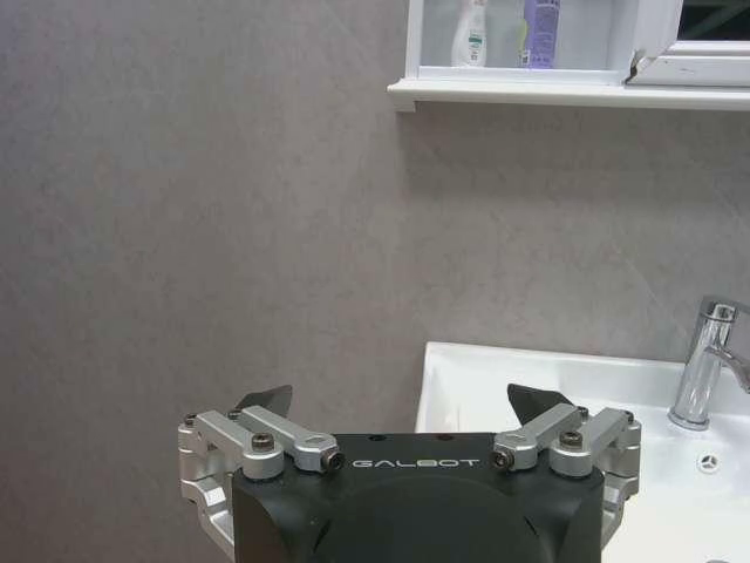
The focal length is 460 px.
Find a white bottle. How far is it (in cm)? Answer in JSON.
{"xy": [470, 41], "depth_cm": 60.6}
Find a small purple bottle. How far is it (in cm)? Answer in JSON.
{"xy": [540, 28], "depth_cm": 59.4}
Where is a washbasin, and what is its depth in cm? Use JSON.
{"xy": [688, 515], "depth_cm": 61.7}
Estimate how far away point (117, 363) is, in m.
0.863
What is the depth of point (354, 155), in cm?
72.5
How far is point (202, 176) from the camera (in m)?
0.764
